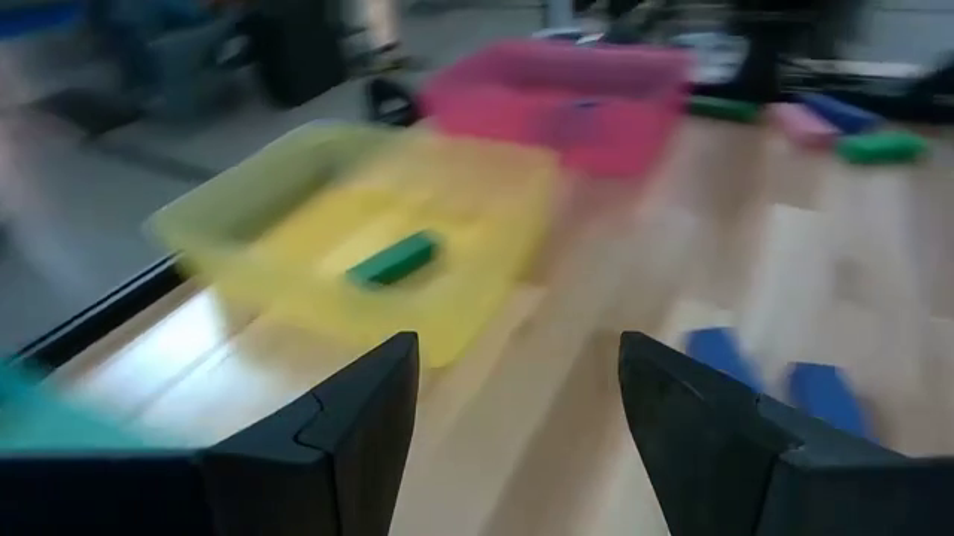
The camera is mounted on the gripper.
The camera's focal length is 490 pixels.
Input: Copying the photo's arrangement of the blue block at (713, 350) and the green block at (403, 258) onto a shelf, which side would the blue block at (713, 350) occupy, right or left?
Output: Right
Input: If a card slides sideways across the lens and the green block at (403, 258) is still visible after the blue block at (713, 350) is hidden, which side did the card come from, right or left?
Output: Right
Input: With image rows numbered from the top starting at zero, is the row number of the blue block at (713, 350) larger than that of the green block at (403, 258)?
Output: Yes
